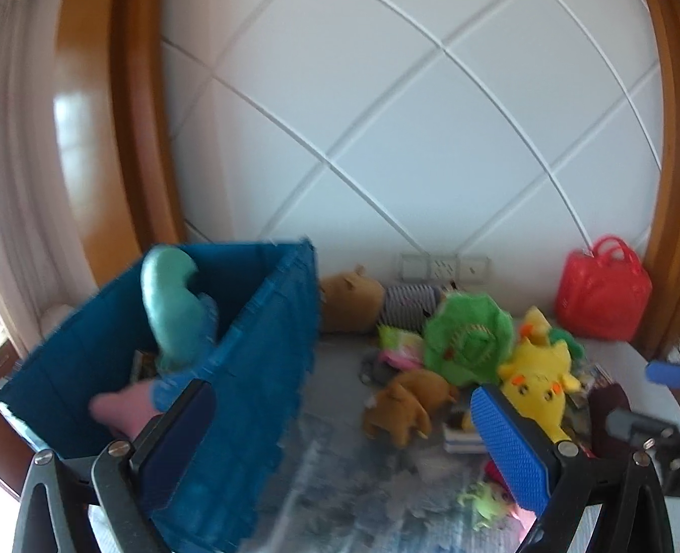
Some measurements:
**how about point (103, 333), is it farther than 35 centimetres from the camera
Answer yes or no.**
Yes

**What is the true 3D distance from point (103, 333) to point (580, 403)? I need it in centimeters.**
Around 104.4 centimetres

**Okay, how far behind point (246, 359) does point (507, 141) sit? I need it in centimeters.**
Around 30.6 centimetres

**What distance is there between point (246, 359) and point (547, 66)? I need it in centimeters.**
Around 93.6 centimetres

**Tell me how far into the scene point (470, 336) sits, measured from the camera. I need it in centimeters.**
Around 58.9 centimetres

